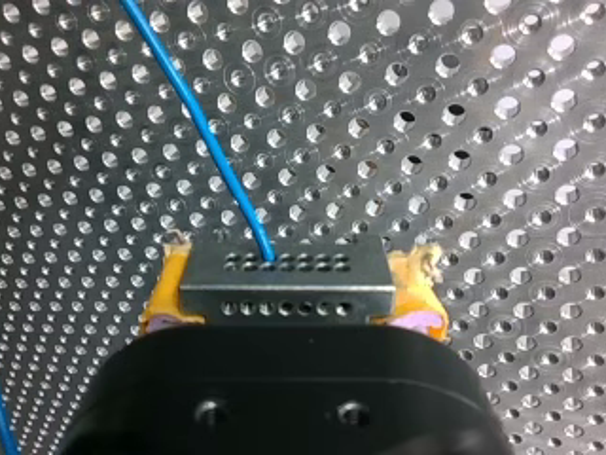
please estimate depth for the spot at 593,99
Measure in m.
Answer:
Close to 0.217 metres.
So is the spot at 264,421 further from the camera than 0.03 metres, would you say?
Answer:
Yes
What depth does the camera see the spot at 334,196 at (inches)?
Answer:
Depth: 10.8 inches.
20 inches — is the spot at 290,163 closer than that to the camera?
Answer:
Yes
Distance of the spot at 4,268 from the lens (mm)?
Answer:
I'd say 392 millimetres.
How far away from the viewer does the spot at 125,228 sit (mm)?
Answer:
Roughly 333 millimetres from the viewpoint.
